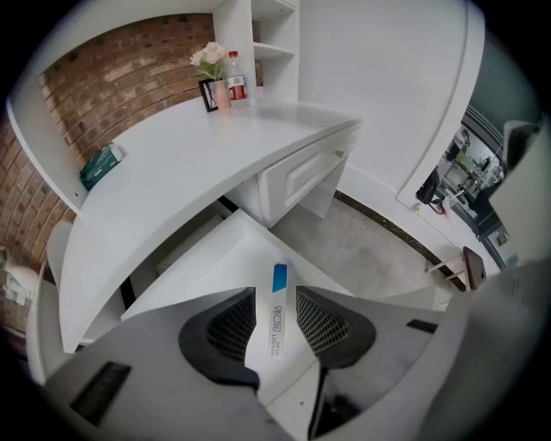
(1) how much deeper in the frame is the open drawer located at (214, 258) than the curved white table located at (197, 154)
In inches, please. Digits only.
Solution: 3.5
(2) Tell me if the spot at (228, 276) is nearer to the camera than 7 inches. Reply YES or NO.
Solution: NO
(3) Which is closer: the spot at (183, 168), the spot at (313, 177)?
Solution: spot at (183, 168)
(4) What's the extra depth of the spot at (377, 183) beyond the spot at (225, 262)? In inches, please. Digits only.
Solution: 20.5
(5) Give me the depth of the spot at (320, 246). In inches, please. Digits only.
Solution: 35.3
(6) What's the depth to the spot at (204, 258)? In inches, please. Digits only.
Solution: 9.2
(7) need distance the curved white table located at (197, 154) to the open drawer located at (214, 258)
In inches, please. Digits only.
Solution: 8.2
(8) how far away is the spot at (320, 246) from the spot at (183, 168)
In inches, please. Digits only.
Solution: 35.9
